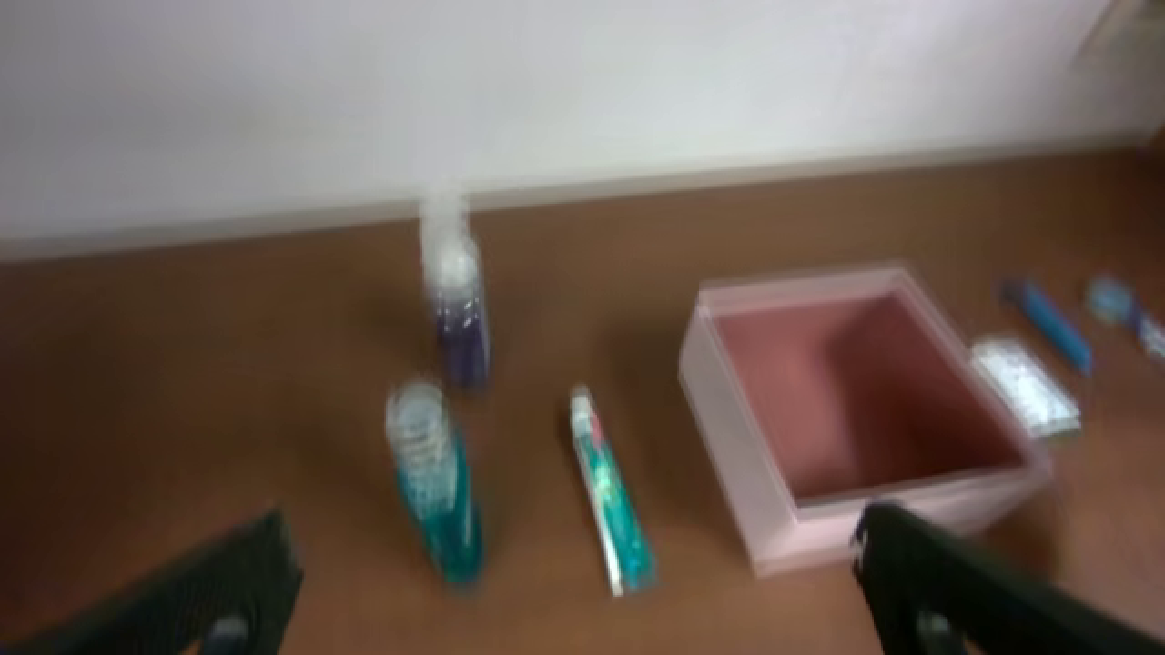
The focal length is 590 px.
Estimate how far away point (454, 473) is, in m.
0.32
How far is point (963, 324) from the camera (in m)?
0.59
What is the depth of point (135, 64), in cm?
51.4
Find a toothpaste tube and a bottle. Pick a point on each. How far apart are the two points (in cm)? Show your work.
Toothpaste tube: at (628, 557), depth ≈ 42.2 cm
Bottle: at (455, 290), depth ≈ 44.2 cm
Difference in the image plane ≈ 23.1 cm
Depth difference = 44.2 - 42.2 = 2.0 cm
Total distance = sqrt(difference in the image plane^2 + depth difference^2) = sqrt(23.1^2 + 2.0^2) = 23.2 cm
